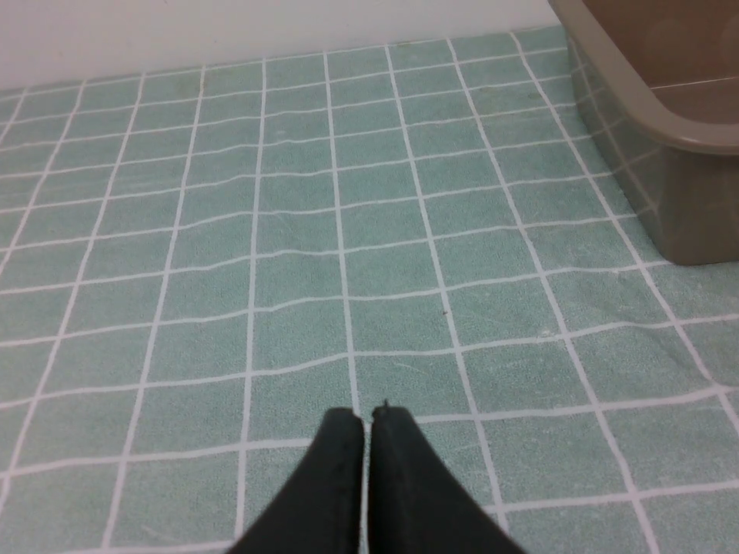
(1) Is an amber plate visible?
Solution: No.
